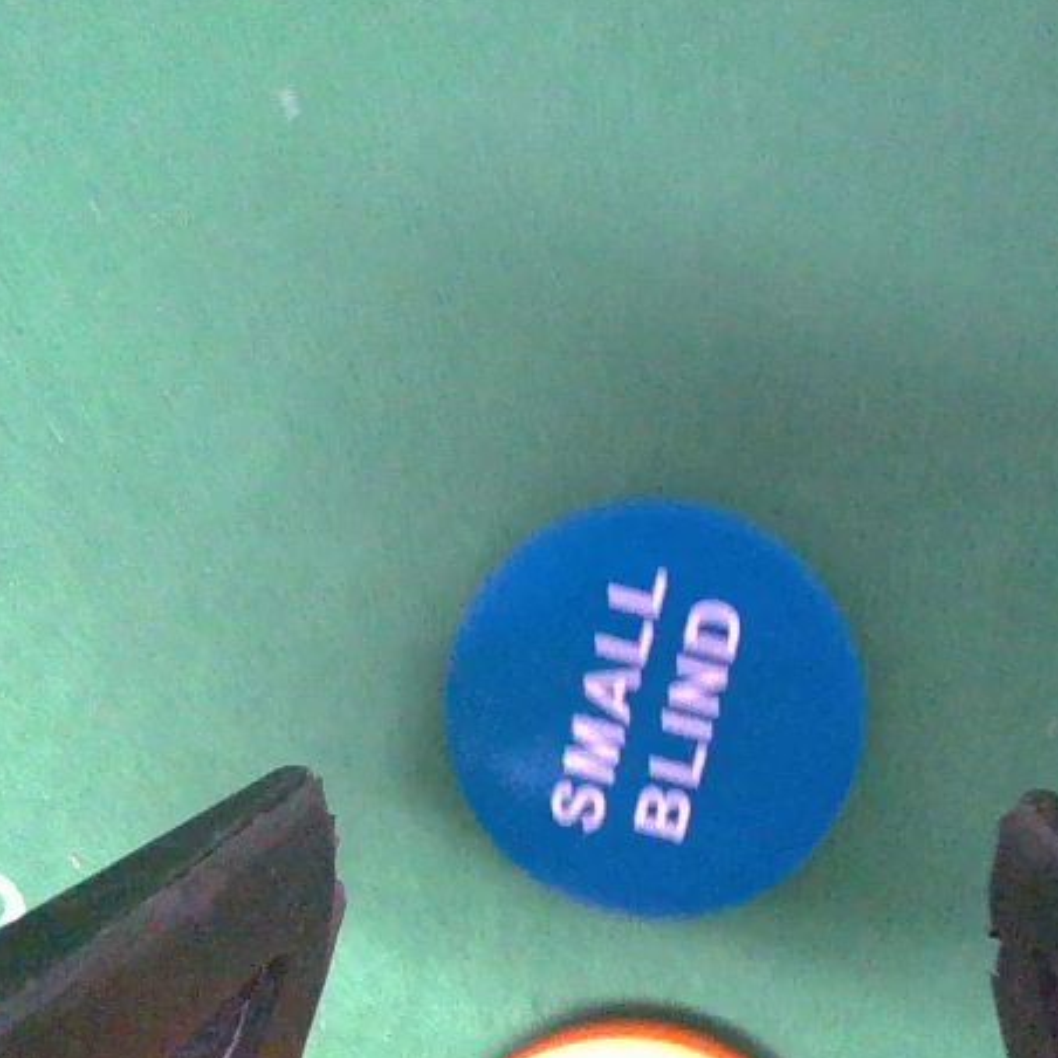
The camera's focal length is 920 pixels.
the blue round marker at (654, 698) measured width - 48 millimetres
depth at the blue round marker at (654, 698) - 104 millimetres
